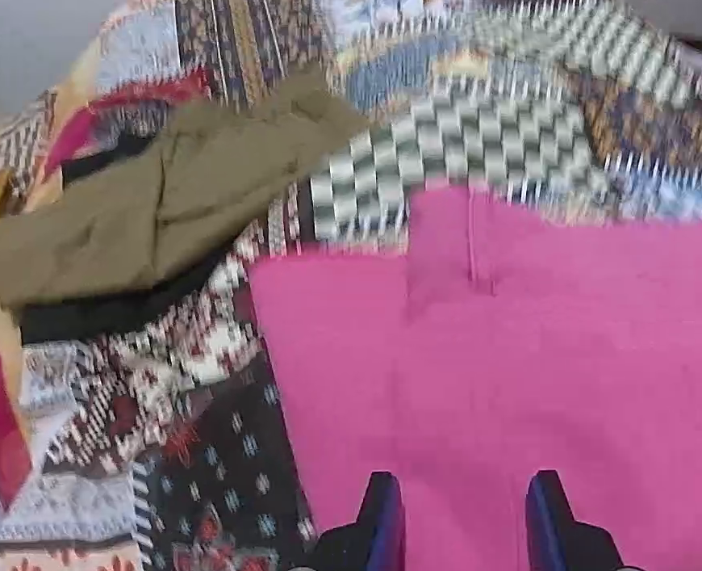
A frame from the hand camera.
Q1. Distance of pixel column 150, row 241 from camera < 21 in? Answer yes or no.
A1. yes

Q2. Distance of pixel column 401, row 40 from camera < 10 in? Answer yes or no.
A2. no

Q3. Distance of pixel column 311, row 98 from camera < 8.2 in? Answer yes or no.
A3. no

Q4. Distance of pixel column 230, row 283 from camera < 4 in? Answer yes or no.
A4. no

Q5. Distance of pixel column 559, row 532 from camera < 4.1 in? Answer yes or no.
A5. yes

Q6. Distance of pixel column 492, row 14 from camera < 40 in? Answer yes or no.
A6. yes

